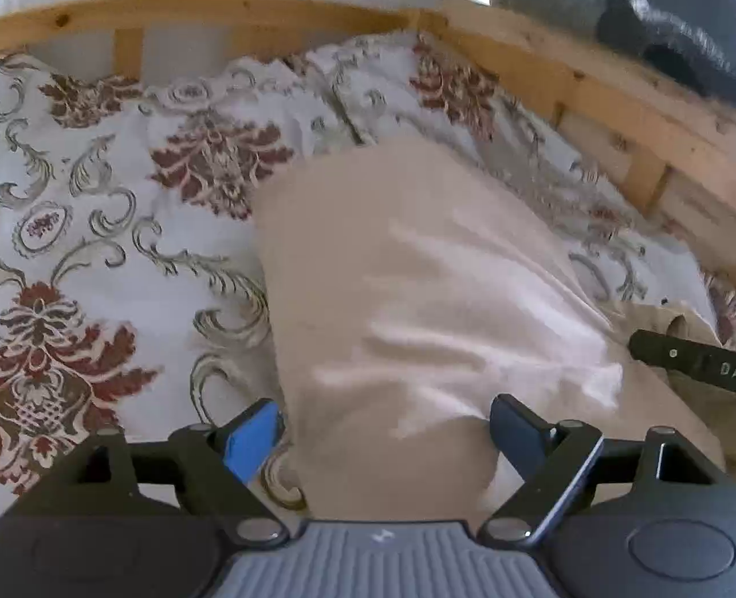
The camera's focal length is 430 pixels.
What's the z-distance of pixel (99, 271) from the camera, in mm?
295 mm
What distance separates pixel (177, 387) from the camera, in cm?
23.3 cm
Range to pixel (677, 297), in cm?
30.8 cm
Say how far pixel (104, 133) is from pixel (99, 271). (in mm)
231 mm
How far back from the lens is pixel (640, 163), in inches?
18.0 in
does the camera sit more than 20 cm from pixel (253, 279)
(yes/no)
yes
